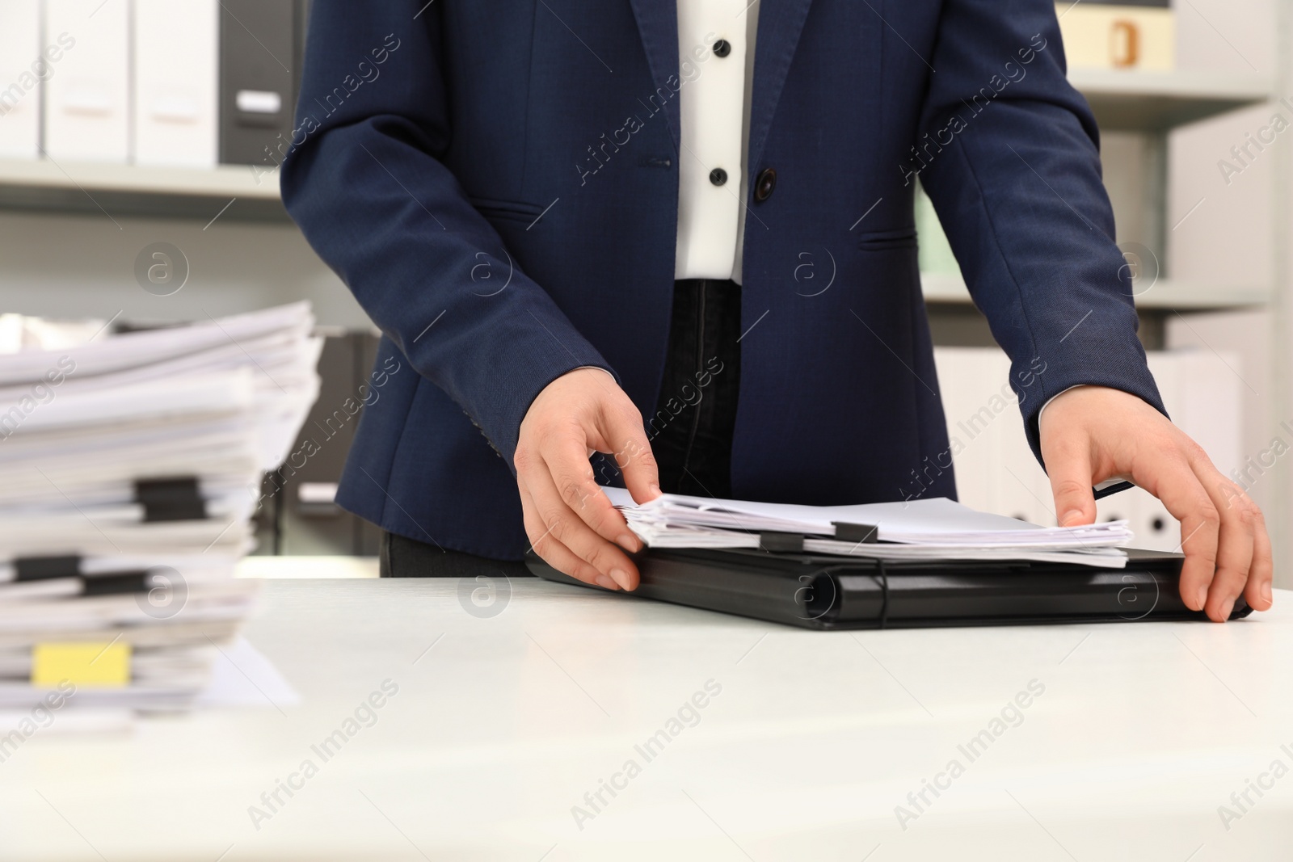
Q1. Please, the length of the stack of paper on table near <886, 519>?
A1. 28.5 cm

Q2. Please, the length of the black binder near <909, 590>?
A2. 39.0 cm

Q3. Please, the length of the yellow sticky note?
A3. 4.0 cm

Q4. How much is the distance from the stack of paper on table near <886, 519> to the black binder near <909, 590>?
A4. 9.8 cm

Q5. Give the depth of the yellow sticky note relative to the camera.
A5. 70.6 cm

